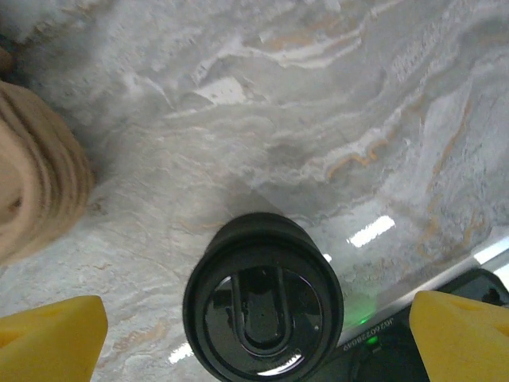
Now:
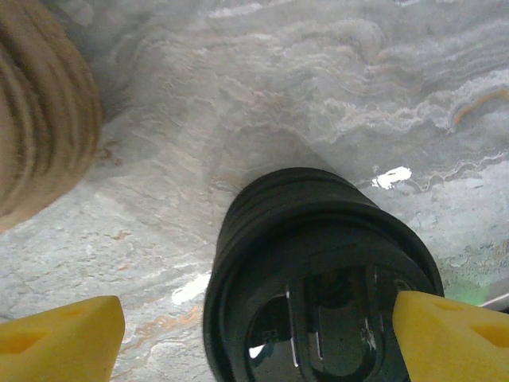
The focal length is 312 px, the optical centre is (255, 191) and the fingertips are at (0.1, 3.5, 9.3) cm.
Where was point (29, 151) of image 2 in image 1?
[47, 202]
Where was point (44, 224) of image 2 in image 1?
[50, 260]
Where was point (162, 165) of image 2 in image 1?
[135, 213]
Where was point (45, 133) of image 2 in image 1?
[56, 193]
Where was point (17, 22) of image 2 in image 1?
[46, 132]
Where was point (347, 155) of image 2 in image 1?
[260, 202]
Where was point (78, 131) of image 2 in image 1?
[76, 191]
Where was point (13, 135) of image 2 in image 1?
[39, 194]
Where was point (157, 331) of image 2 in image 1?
[130, 345]
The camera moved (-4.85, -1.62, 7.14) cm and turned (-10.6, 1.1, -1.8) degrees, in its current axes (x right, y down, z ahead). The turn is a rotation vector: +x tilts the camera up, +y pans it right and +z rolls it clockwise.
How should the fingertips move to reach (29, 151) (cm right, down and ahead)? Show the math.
Match in image 1: (47, 202)
Lens distortion: small
With the camera's turn undone = (47, 202) rotated by (10.6, -1.1, 1.8) degrees = (36, 137)
Parallax in y = 137 - 151 = -14 px
Pixels from centre = 137 - 191 = -54 px
Depth = (focal length * move down - pixels from centre * move ahead) / parallax = (312 * (-1.62) - (-54) * 7.14) / (-14) = (-505.44 - (-385.56)) / (-14) = -119.88 / (-14) = 8.6 cm
Right of the camera = (x - centre x) * depth / focal length = (29 - 255) * 8.6 / 312 = -6.2 cm
Down from the camera = (y - centre y) * depth / focal length = (151 - 191) * 8.6 / 312 = -1.1 cm
Offset = (right, down, depth) - fingertips = (-6.2, -1.1, 8.6) - (0.1, 3.5, 9.3) = (-6.3, -4.6, -0.7) cm
Between the fingers? no
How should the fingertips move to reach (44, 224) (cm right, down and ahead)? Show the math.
Match in image 1: (50, 260)
Lens distortion: small
With the camera's turn undone = (50, 260) rotated by (10.6, -1.1, 1.8) degrees = (45, 195)
Parallax in y = 195 - 224 = -29 px
Pixels from centre = 195 - 191 = 4 px
Depth = (focal length * move down - pixels from centre * move ahead) / parallax = (312 * (-1.62) - 4 * 7.14) / (-29) = (-505.44 - 28.56) / (-29) = -534 / (-29) = 18.4 cm
Right of the camera: about -12.6 cm
Down from the camera: about 2.0 cm
Offset = (right, down, depth) - fingertips = (-12.6, 2.0, 18.4) - (0.1, 3.5, 9.3) = (-12.7, -1.5, 9.1) cm
Between the fingers? no
